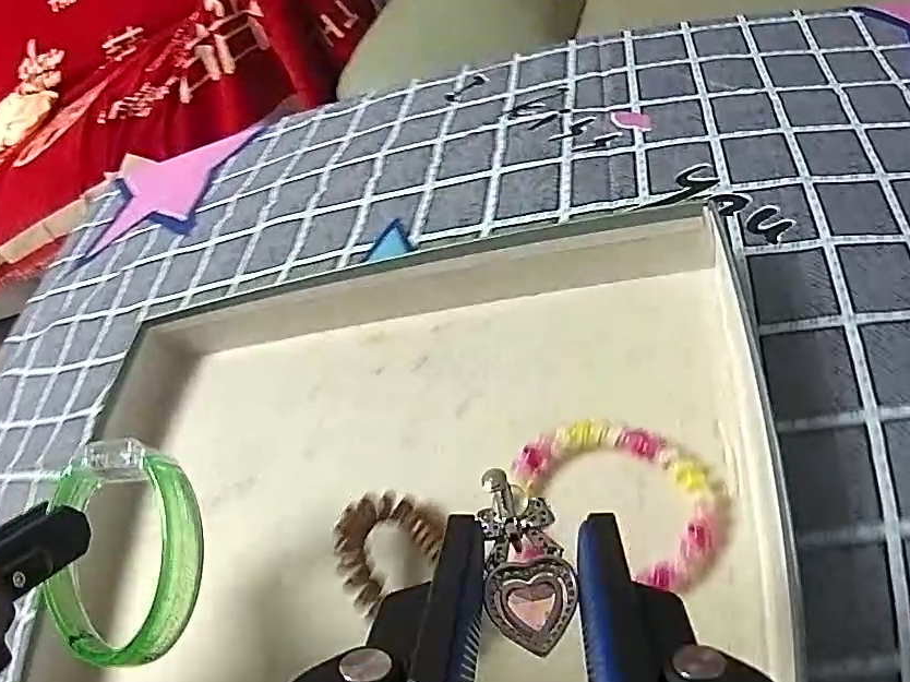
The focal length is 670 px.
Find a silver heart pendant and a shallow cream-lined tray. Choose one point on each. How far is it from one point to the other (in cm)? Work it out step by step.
Silver heart pendant: pixel (528, 597), depth ≈ 12.4 cm
Shallow cream-lined tray: pixel (407, 375), depth ≈ 28.0 cm
Gap in the image plane ≈ 6.5 cm
Depth gap = 28.0 - 12.4 = 15.6 cm
Total distance = √(gap in the image plane² + depth gap²) = √(6.5² + 15.6²) = 16.9 cm
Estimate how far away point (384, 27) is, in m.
0.674
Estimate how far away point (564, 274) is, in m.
0.277
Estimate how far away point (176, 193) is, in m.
0.475
